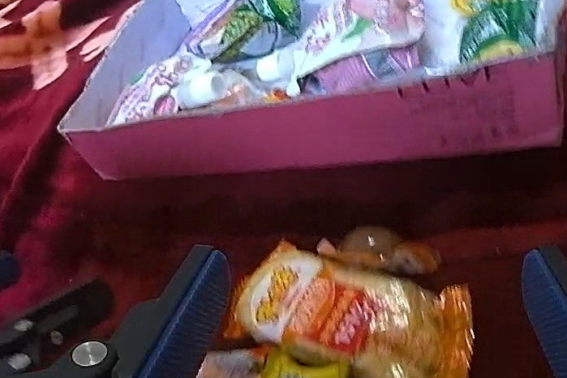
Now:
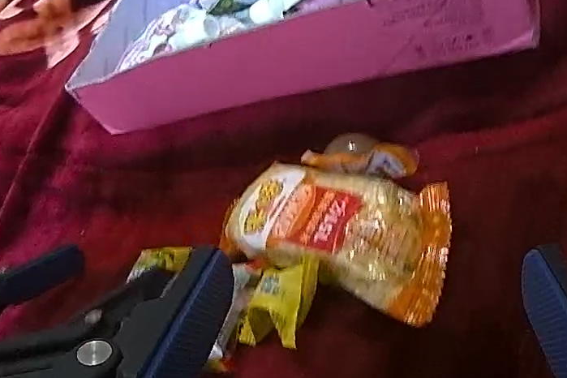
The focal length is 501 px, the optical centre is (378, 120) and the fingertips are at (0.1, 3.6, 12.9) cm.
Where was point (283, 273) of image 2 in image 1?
[307, 374]
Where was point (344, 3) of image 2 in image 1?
[373, 91]
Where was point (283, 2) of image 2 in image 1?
[295, 66]
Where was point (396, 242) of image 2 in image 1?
[419, 347]
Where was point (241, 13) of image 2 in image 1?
[245, 64]
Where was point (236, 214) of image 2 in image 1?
[246, 297]
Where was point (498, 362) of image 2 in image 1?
out of view
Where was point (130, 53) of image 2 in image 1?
[127, 99]
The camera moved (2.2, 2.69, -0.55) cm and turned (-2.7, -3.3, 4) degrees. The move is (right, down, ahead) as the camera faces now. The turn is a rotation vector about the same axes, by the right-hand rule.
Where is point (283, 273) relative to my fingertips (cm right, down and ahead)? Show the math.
Match in image 1: (307, 374)
Lens distortion: too large to triangulate
Depth by eye ≈ 16.6 cm
Right of the camera ≈ -3.3 cm
Down from the camera ≈ 5.3 cm
Offset = (right, down, depth) - fingertips = (-3.3, 5.3, 16.6) - (0.1, 3.6, 12.9) = (-3.4, 1.7, 3.7) cm
Would closing now pinch that exact spot? no
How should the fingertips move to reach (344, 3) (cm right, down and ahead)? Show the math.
Match in image 1: (373, 91)
Lens distortion: small
With the camera's turn undone = (373, 91) rotated by (2.7, 3.3, -4) degrees = (399, 67)
Disparity in y = 67 - 3 = 64 px
Pixels from centre = 67 - 120 = -53 px
Depth = (focal length × move down - pixels from centre × move ahead) / disparity = (501 × 2.69 - (-53) × (-0.55)) / 64 = (1347.69 - 29.15) / 64 = 1318.54 / 64 = 20.6 cm
Right of the camera = (x - centre x) × depth / focal length = (344 - 378) × 20.6 / 501 = -1.4 cm
Down from the camera = (y - centre y) × depth / focal length = (3 - 120) × 20.6 / 501 = -4.8 cm
Offset = (right, down, depth) - fingertips = (-1.4, -4.8, 20.6) - (0.1, 3.6, 12.9) = (-1.5, -8.4, 7.7) cm
Would closing now pinch that exact spot? no
